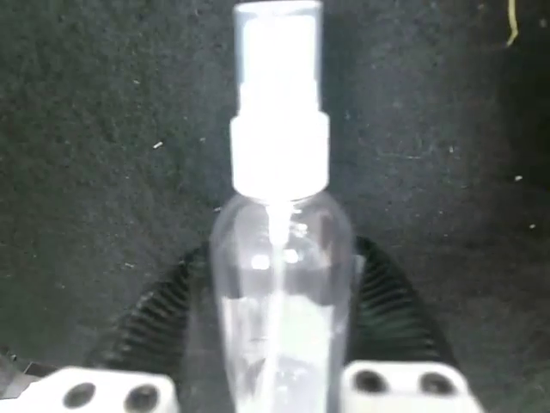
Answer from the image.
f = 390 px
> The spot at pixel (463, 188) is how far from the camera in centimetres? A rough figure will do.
12 cm
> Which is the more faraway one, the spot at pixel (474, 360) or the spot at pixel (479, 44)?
The spot at pixel (474, 360)
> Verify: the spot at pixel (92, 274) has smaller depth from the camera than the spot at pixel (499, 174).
No
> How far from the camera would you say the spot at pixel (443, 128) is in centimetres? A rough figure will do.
11 cm
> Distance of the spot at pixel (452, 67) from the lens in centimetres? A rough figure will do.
10 cm
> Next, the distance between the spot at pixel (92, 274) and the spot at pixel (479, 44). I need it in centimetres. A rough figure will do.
15 cm
